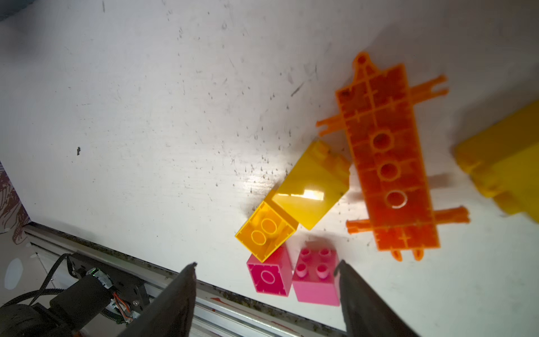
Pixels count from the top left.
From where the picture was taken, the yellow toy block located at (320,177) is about 0.11 meters away.
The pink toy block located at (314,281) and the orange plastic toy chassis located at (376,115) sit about 0.11 meters from each other.
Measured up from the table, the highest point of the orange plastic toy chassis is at 0.02 meters.
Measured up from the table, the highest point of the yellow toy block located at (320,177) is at 0.03 meters.
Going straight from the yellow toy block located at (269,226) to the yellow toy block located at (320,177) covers 0.06 meters.
